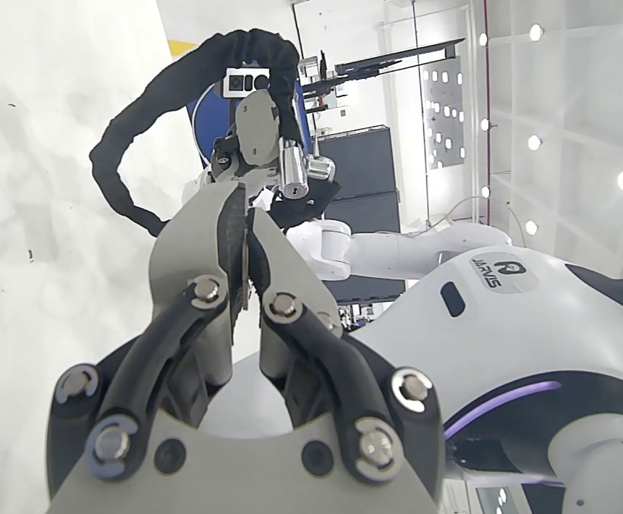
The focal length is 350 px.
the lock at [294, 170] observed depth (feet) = 0.8
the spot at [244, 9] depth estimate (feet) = 13.0
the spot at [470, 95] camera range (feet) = 21.9
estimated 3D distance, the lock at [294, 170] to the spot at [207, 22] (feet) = 10.8
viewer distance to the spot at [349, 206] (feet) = 13.3
